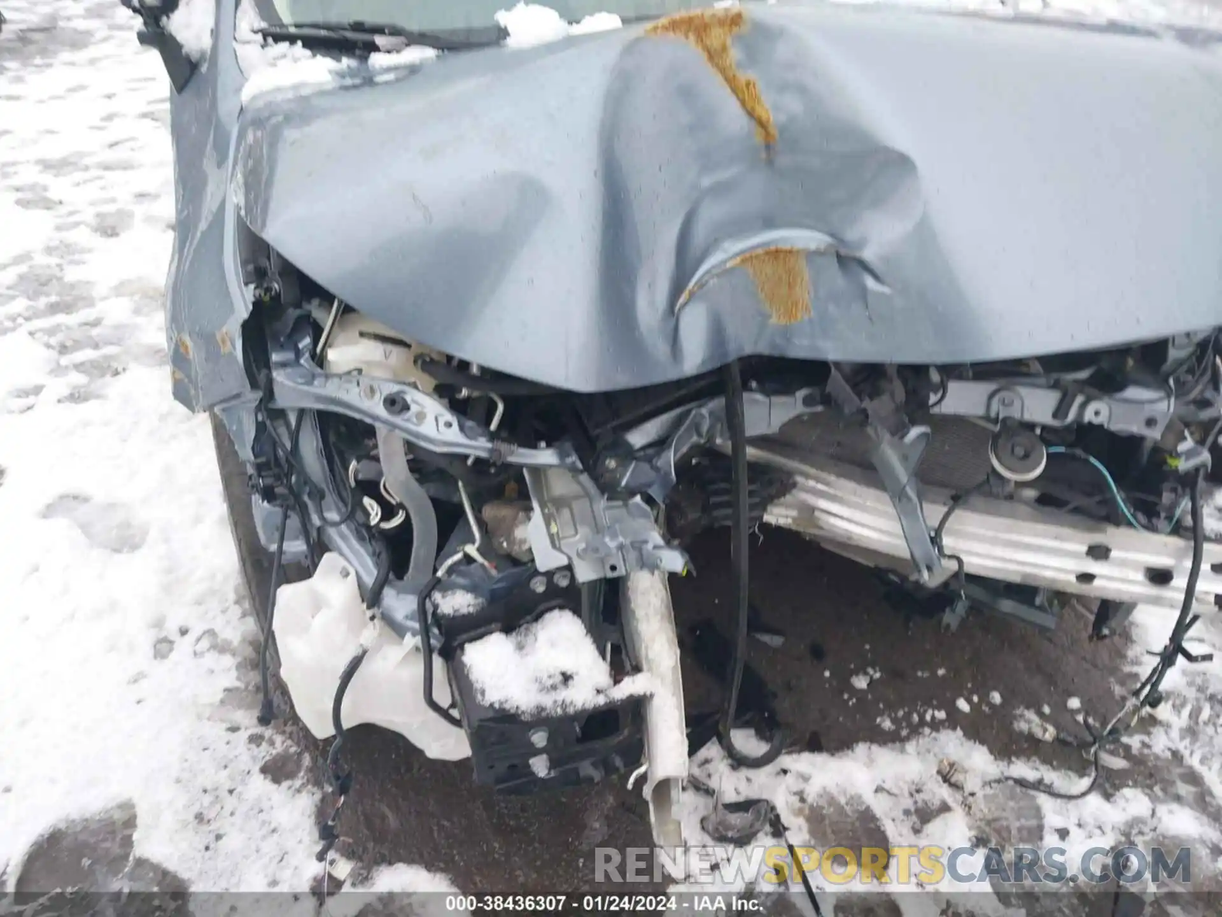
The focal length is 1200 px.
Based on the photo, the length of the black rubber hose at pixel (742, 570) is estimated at 0.53 m.
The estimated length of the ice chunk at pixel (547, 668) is 0.24 m.
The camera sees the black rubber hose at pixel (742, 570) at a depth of 1.60 m.
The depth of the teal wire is 1.71 m.
